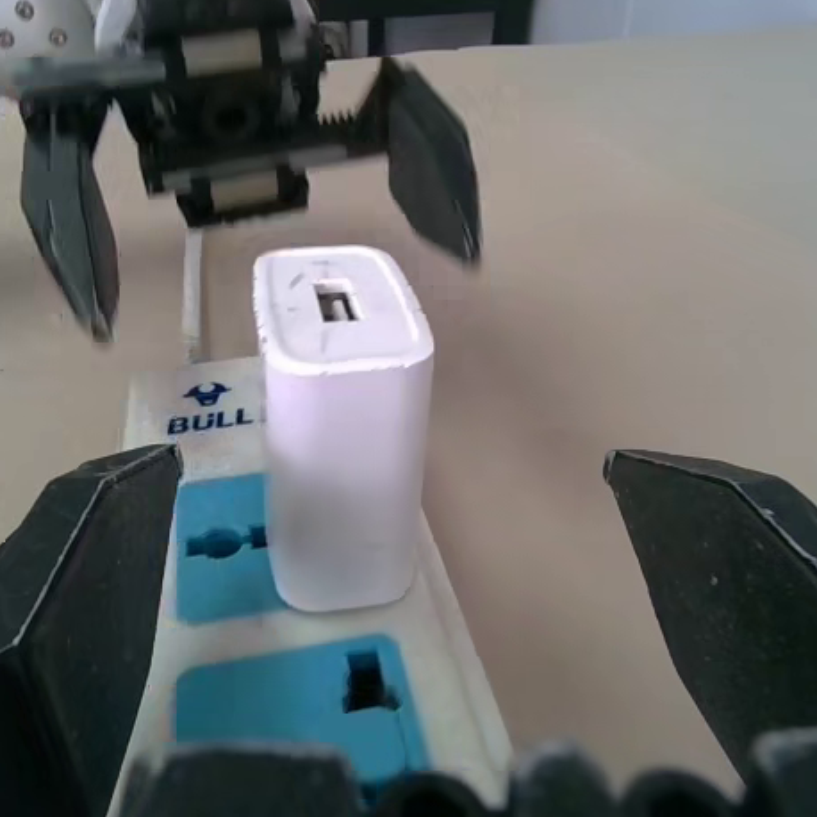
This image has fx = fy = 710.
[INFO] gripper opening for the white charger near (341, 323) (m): 0.02
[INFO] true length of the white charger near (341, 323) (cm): 6
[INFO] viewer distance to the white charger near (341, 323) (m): 0.10
